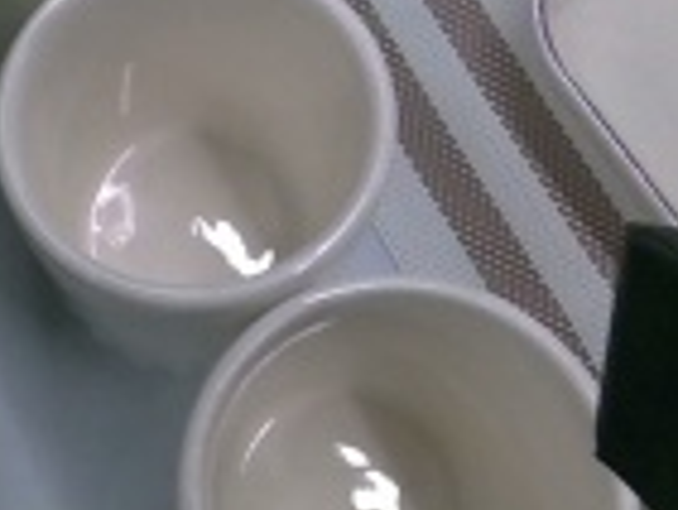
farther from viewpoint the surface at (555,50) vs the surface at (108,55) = surface at (555,50)
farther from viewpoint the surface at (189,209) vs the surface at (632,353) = surface at (189,209)
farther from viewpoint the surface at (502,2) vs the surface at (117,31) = surface at (502,2)
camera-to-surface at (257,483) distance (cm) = 21.0
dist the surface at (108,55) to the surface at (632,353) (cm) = 12.0
